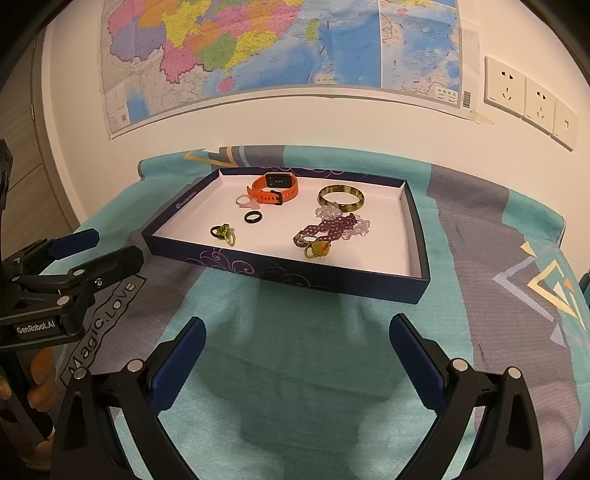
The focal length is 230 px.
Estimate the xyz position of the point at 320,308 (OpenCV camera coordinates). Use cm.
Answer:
(1.9, 4.2, 17.6)

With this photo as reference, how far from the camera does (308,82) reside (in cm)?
29.0

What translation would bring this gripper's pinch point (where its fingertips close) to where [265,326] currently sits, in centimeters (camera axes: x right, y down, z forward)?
(-2.5, 1.8, 3.7)

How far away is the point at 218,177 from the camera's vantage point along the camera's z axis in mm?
348

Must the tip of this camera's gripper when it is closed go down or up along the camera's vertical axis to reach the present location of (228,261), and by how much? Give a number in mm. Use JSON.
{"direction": "up", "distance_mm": 31}

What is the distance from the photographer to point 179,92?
0.347m

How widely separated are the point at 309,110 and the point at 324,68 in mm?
81

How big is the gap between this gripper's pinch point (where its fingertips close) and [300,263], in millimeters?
53

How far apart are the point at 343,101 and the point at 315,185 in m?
0.154

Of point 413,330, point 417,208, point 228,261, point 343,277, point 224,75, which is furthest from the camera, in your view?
point 224,75

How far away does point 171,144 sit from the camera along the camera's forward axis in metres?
0.444

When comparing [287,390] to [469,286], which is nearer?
[287,390]

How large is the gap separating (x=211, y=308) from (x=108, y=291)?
0.482ft

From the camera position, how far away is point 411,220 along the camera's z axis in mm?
231

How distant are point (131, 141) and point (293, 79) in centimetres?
51.0

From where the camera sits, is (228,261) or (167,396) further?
(228,261)

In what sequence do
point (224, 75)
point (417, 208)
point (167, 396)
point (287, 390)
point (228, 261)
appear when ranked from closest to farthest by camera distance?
point (167, 396) < point (287, 390) < point (228, 261) < point (417, 208) < point (224, 75)

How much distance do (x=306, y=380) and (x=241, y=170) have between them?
1.037 ft

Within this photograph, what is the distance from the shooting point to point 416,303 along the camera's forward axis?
0.551 feet

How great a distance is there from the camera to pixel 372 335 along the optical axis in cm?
15.4

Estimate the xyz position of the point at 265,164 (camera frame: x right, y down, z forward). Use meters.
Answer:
(-0.057, -0.168, 0.390)

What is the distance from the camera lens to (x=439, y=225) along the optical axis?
0.808ft

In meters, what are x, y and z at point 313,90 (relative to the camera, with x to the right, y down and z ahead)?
(0.029, -0.269, 0.297)

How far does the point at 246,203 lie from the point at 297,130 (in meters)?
0.173

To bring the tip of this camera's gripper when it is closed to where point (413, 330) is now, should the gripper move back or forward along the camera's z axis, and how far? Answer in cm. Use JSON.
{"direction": "back", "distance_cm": 4.3}

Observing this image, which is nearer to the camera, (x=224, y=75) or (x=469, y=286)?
(x=469, y=286)

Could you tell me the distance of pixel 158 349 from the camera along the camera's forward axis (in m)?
0.073
